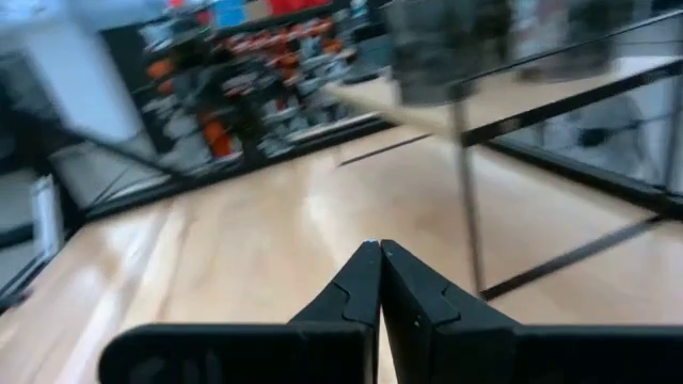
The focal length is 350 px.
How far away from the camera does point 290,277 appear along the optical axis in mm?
334

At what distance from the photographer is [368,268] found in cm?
8.2

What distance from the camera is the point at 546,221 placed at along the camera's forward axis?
327 mm

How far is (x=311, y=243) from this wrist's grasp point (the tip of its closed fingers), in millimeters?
273

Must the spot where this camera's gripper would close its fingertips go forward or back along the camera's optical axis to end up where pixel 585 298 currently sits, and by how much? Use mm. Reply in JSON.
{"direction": "forward", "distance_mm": 136}

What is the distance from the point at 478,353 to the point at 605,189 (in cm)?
40.0

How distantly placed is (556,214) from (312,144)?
40.7 centimetres

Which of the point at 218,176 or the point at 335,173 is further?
the point at 218,176

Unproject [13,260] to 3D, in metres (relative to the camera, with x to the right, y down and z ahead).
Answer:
(-0.471, 0.094, 0.487)

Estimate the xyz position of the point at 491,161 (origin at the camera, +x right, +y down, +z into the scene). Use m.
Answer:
(0.194, -0.043, 0.452)

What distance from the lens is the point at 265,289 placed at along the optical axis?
327 millimetres

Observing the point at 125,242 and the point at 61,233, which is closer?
the point at 125,242

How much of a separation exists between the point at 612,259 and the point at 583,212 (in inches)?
2.66

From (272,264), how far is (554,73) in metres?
0.306

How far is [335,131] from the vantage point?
0.638 m

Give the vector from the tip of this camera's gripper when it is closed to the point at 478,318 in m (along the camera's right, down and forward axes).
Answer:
(0.012, 0.002, -0.051)

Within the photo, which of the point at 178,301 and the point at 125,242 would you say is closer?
the point at 178,301

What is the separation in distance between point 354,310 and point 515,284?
0.826 ft

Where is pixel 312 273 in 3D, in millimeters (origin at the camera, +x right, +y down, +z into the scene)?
(-30, 76, 332)

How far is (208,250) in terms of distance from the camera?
406 millimetres

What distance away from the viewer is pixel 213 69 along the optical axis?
562 mm

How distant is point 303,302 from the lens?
0.302 m

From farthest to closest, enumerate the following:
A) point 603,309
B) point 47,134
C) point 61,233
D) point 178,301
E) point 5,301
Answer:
point 47,134, point 61,233, point 5,301, point 178,301, point 603,309

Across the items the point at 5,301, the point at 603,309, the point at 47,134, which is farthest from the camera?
the point at 47,134

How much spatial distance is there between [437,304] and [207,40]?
59.4 cm

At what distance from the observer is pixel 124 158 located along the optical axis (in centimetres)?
64.2

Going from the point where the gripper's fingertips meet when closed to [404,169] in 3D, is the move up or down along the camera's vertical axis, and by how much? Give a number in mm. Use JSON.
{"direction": "up", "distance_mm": 54}
